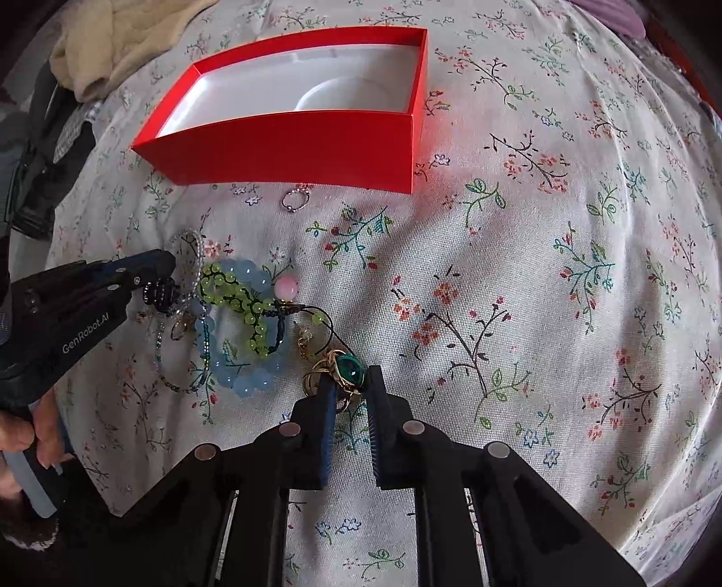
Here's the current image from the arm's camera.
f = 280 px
Say whether the spot at pixel [215, 320] sits closer to the lens than the spot at pixel [540, 441] does.
1) No 2) Yes
Answer:
1
How much distance lies between the spot at pixel [540, 441] and the spot at pixel [379, 78], point to point?
1) 31 centimeters 2) 21 centimeters 3) 14 centimeters 4) 9 centimeters
Answer:
2
The spot at pixel [464, 189] — depth?
1) 22 centimeters 2) 13 centimeters
Answer:
2
How far apart, point to point, are the spot at pixel [464, 189] and the pink bead at [286, 285]?
1) 23 centimeters 2) 10 centimeters
Answer:
2
In this image, which is closer: the pink bead at [286, 285] or the spot at pixel [217, 500]?
1) the spot at pixel [217, 500] 2) the pink bead at [286, 285]
Answer:
1
What depth would a depth sensor at the camera report for the green stone at [347, 367]?
1) 12 centimeters 2) 23 centimeters
Answer:
1
Depth estimate for the spot at pixel [379, 78], please.
1) 16 centimeters 2) 23 centimeters 3) 11 centimeters
Answer:
3
What's the depth of the spot at pixel [252, 274] in this frame?
1) 10 centimeters 2) 14 centimeters 3) 21 centimeters 4) 7 centimeters
Answer:
2
